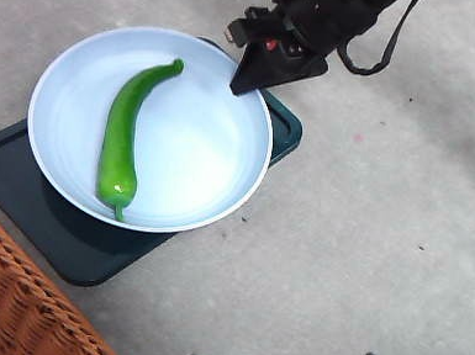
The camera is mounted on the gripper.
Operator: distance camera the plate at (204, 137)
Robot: About 521mm.
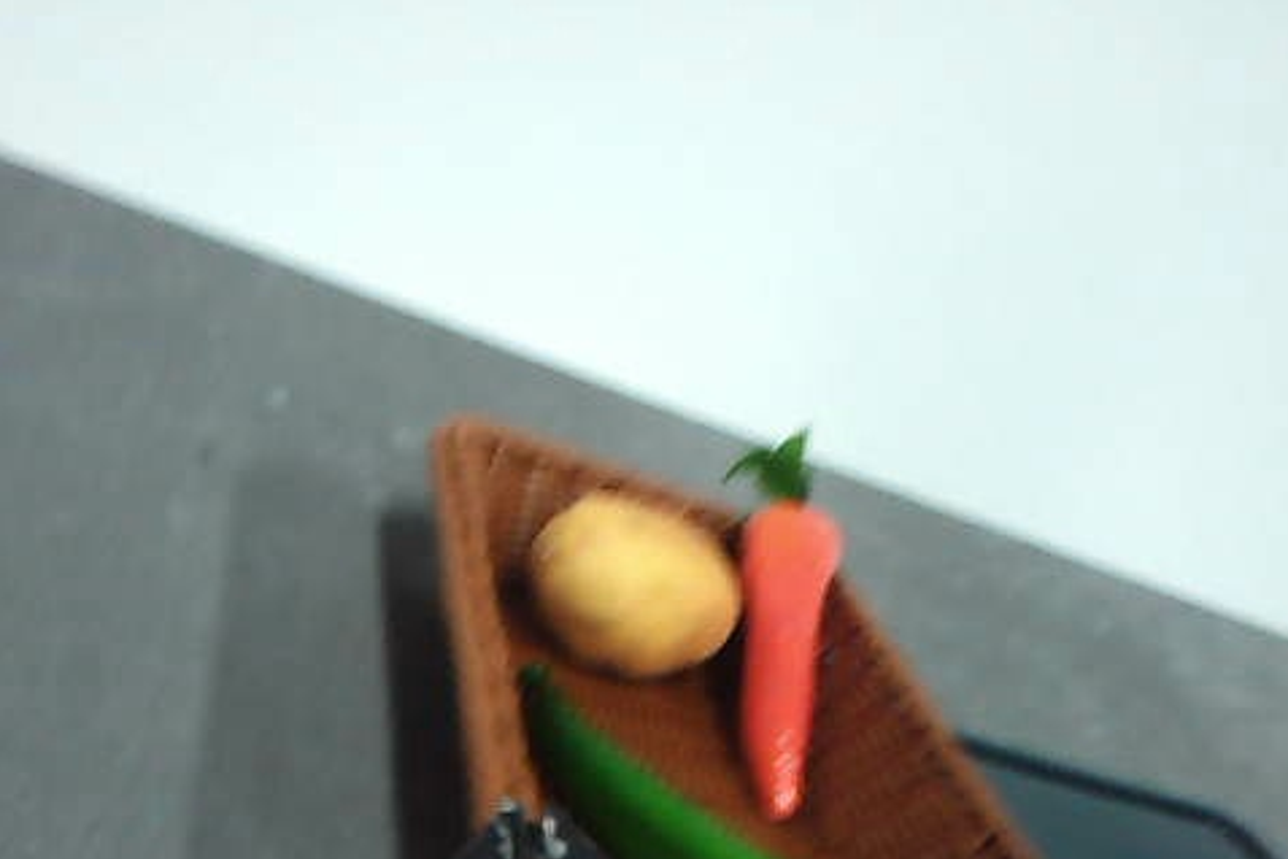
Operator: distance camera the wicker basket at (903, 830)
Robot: About 415mm.
